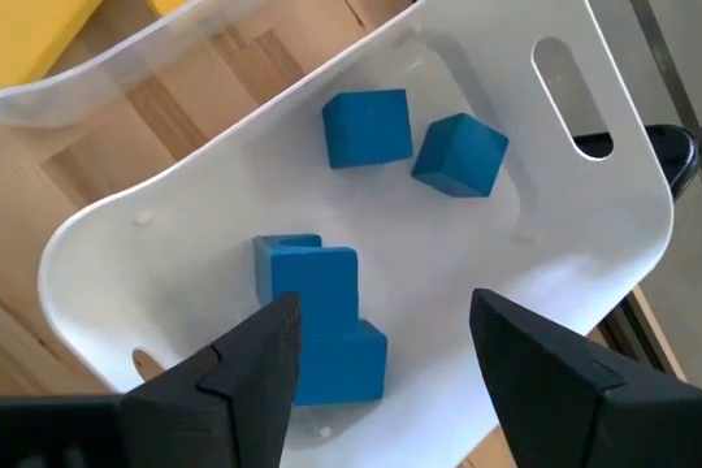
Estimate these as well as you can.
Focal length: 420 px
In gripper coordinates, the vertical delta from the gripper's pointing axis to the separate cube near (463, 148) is 0.025 m up.
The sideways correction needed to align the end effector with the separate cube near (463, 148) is 0.040 m to the right.
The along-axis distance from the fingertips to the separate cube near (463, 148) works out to 0.097 m.
